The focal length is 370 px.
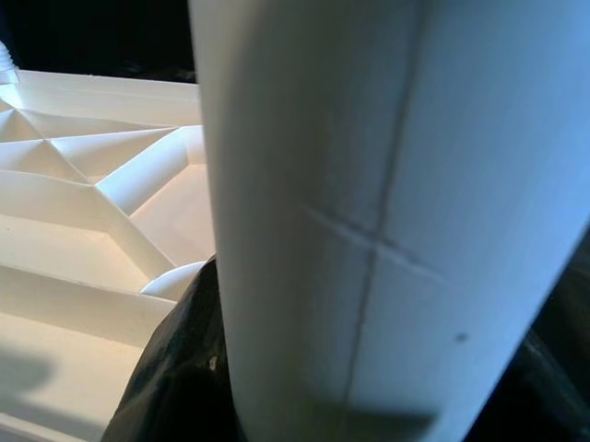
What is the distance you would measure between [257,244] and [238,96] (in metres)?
0.022

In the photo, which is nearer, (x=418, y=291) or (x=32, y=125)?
(x=418, y=291)

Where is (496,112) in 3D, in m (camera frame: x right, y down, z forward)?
(0.025, -0.013, 0.045)

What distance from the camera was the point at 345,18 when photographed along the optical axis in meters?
0.042

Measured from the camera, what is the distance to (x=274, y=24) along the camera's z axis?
44 mm

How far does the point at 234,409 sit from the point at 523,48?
0.216ft

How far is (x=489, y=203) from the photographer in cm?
4.9

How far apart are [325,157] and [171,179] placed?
0.755 feet

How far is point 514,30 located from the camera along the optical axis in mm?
42

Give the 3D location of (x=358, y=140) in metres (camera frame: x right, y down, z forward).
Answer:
(0.008, -0.010, 0.046)

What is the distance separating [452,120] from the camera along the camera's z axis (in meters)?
0.045

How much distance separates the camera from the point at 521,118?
0.046 m

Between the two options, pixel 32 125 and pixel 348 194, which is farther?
pixel 32 125

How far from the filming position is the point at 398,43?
0.139 feet

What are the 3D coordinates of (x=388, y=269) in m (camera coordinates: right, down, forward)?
(0.013, 0.007, 0.053)

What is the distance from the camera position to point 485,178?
4.8 centimetres

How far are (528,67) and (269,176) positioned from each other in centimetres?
3.4

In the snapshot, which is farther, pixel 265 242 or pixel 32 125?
pixel 32 125

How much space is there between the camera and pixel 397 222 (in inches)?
1.98
